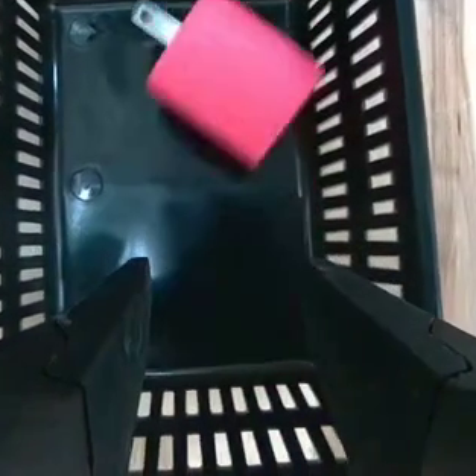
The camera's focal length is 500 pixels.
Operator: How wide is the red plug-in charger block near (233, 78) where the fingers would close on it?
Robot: around 1.4 inches
